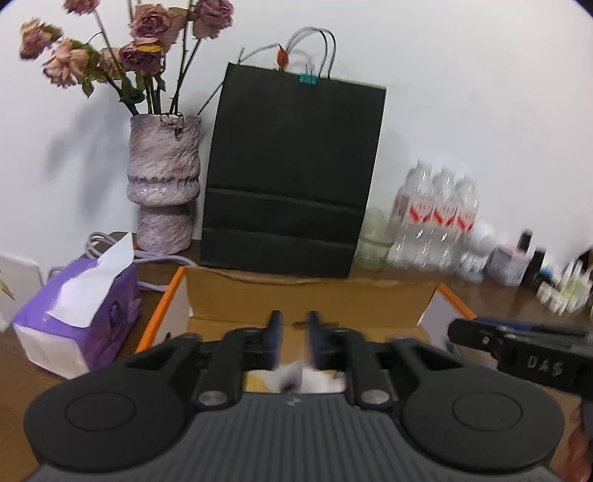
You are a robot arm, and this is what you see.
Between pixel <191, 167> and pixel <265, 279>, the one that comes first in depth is pixel <265, 279>.
